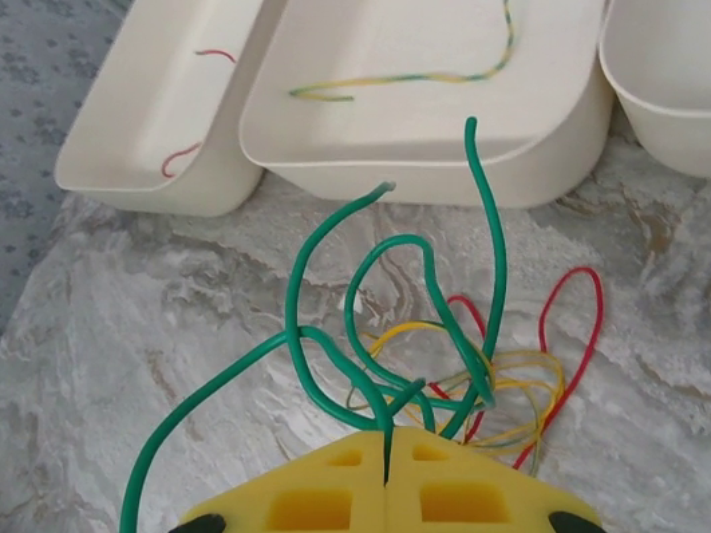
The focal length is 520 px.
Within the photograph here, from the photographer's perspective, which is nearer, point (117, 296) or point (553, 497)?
point (553, 497)

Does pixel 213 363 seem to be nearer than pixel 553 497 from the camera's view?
No

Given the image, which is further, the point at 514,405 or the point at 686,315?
the point at 514,405

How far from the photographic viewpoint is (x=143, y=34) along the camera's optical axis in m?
0.620

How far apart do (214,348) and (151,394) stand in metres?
0.079

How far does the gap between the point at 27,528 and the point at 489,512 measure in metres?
0.574

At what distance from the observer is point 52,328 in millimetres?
606

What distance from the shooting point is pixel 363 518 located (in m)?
0.064

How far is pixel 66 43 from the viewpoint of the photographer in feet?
2.518

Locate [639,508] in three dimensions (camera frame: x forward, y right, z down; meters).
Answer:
(0.236, 0.131, 0.112)

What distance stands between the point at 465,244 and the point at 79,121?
1.530 feet

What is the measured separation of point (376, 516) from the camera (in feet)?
0.209

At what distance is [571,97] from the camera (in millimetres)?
326

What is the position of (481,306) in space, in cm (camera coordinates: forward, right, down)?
(31.6, 7.7, 2.4)

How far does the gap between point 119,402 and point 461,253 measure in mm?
347

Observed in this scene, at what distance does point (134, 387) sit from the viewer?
1.579 ft

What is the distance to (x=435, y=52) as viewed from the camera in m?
0.408

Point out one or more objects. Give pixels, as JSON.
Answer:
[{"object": "green cable", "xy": [293, 299]}]
